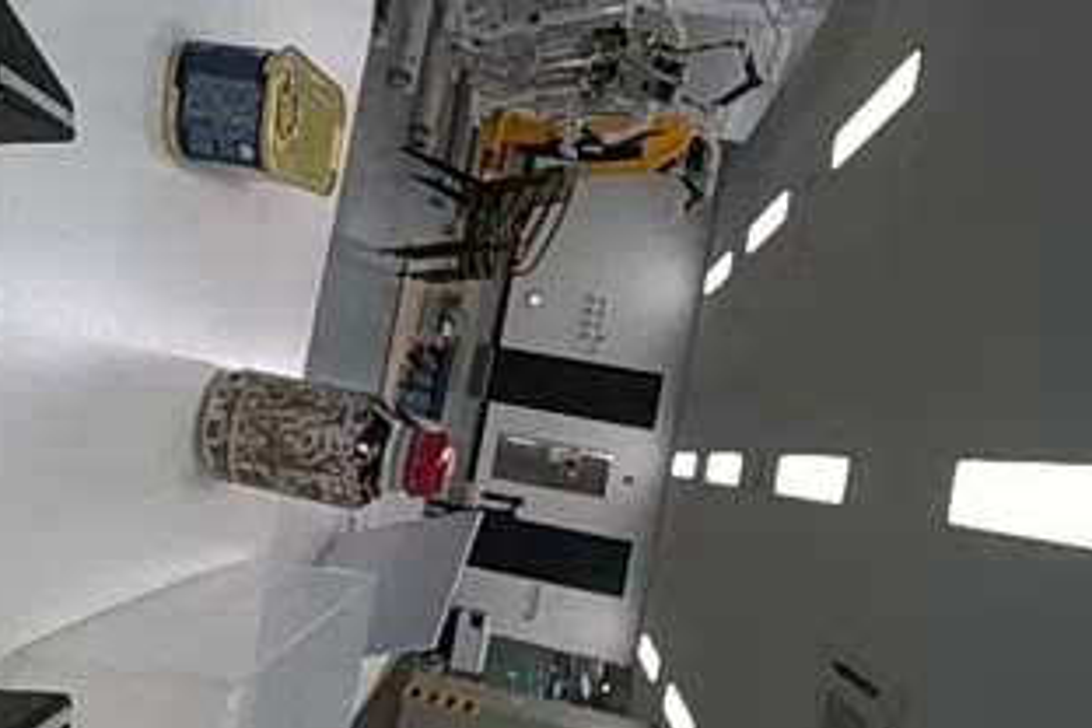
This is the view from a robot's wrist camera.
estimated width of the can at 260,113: 48 millimeters.
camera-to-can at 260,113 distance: 315 millimeters.
